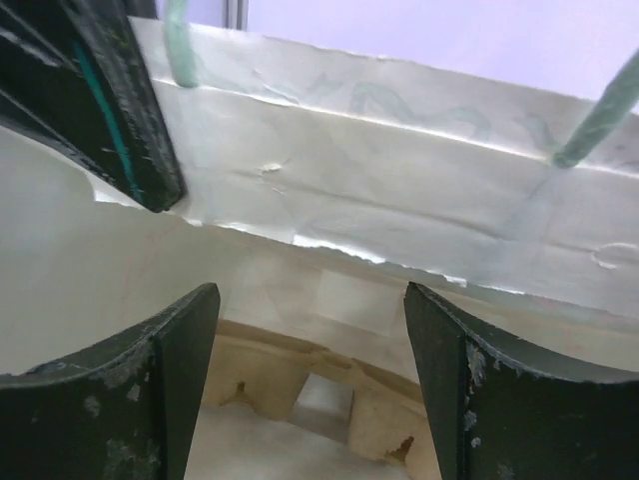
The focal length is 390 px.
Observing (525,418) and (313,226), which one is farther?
(313,226)

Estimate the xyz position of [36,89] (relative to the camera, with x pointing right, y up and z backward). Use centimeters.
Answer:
(-6.2, 3.3, -8.5)

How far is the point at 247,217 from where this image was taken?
0.364 feet

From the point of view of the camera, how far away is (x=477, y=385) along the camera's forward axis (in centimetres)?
8.1

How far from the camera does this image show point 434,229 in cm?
10.2

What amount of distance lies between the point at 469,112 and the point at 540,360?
0.052 meters

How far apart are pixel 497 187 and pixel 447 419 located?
2.34 inches

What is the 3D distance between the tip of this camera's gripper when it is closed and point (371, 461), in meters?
0.259

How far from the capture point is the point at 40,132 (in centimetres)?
9.1

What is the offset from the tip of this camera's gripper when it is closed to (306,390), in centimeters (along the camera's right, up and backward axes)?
(-0.9, -12.1, -22.1)

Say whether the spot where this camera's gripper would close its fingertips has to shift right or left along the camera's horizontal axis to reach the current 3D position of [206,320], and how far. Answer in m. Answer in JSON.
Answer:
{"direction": "left", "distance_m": 0.035}

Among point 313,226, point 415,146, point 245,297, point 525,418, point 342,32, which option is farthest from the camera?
point 342,32

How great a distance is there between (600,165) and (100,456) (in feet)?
0.367

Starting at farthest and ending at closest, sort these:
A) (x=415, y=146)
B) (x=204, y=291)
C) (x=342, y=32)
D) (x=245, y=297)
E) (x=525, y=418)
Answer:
1. (x=342, y=32)
2. (x=245, y=297)
3. (x=204, y=291)
4. (x=415, y=146)
5. (x=525, y=418)

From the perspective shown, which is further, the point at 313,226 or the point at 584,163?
the point at 313,226

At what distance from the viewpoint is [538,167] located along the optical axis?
0.084 metres

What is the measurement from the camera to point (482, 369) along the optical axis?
0.261 ft

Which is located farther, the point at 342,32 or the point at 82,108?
the point at 342,32

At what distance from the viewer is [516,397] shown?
0.215 feet

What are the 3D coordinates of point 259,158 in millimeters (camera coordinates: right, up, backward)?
(-14, 20, -96)

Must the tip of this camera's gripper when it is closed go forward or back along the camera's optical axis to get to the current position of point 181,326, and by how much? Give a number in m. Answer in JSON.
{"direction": "back", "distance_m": 0.043}

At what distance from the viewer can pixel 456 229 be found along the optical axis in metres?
0.101

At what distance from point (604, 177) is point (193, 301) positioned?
4.51 inches

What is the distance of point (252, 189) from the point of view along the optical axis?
103 mm

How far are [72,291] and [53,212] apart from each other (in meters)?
0.118

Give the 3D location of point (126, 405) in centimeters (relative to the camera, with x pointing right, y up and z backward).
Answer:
(-3.6, -3.1, -7.3)

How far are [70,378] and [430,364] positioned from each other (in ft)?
0.298
